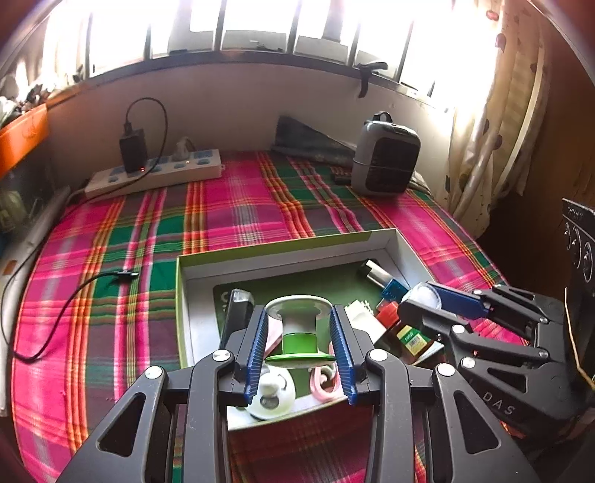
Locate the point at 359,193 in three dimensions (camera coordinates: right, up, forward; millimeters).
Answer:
(109, 102, 377)

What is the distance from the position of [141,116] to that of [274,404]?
0.48m

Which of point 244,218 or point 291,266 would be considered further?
point 244,218

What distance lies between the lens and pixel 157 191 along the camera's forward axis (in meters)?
0.31

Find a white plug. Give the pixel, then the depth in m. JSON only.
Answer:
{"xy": [363, 320], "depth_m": 0.184}

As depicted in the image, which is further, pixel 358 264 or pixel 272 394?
pixel 358 264

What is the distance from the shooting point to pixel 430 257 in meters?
0.29

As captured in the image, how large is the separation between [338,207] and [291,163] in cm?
16.0

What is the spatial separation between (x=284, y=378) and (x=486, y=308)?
0.15 metres

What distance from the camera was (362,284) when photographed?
237 millimetres

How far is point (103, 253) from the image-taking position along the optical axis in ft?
0.68

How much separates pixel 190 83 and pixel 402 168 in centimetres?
41.1

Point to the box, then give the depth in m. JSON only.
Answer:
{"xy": [298, 243], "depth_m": 0.221}

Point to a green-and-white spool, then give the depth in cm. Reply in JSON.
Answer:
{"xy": [299, 333], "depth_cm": 10.3}

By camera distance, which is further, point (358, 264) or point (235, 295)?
point (358, 264)

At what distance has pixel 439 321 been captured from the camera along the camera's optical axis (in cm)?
11.8

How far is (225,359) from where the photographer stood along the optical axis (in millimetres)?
74

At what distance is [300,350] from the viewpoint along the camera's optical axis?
9.7 centimetres

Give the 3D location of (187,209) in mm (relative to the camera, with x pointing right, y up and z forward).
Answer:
(-148, 58, 284)

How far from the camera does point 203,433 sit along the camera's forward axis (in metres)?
0.04
